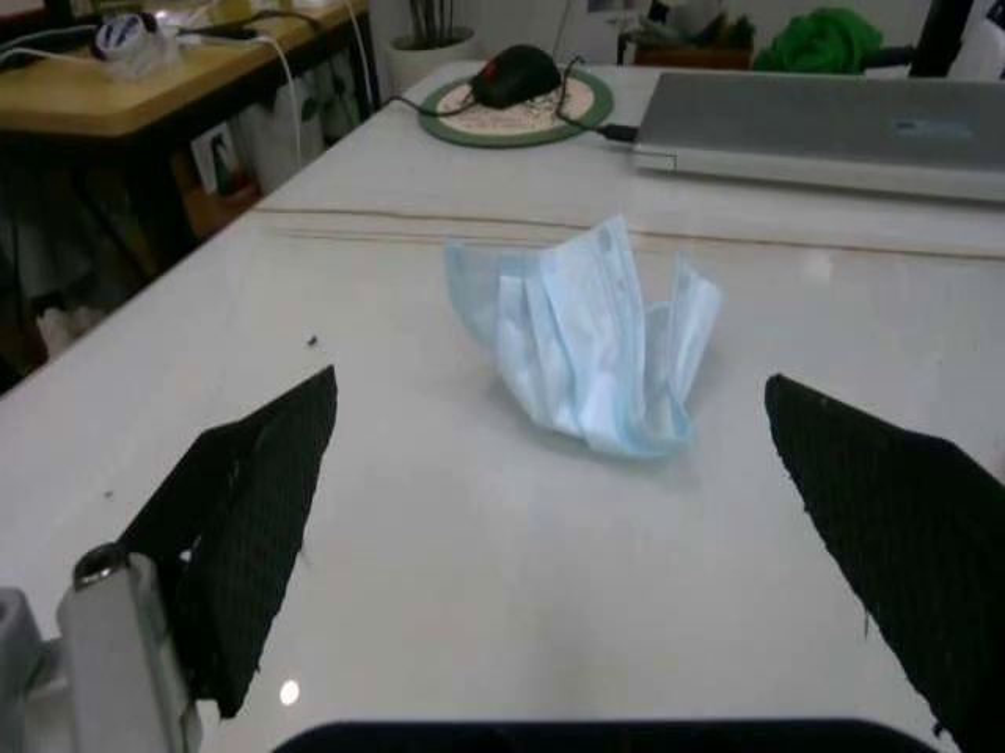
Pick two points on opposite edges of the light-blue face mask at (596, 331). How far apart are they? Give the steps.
Physical size: about 11.9 cm
Opposite edges: (451, 298), (702, 355)
Size in pixels = sqrt((702 - 451)^2 + (355 - 298)^2) = 257 px
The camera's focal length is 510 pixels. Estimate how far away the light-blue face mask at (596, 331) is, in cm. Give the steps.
Distance from the camera = focal length * physical size / size in pixels = 510 * 11.9 / 257 = 23.6 cm
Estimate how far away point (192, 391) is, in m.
0.274
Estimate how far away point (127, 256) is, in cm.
167.9
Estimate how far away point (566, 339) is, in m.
0.224
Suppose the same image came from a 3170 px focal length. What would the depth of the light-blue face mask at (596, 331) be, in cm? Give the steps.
Distance from the camera = focal length * physical size / size in pixels = 3170 * 11.9 / 257 = 146.8 cm
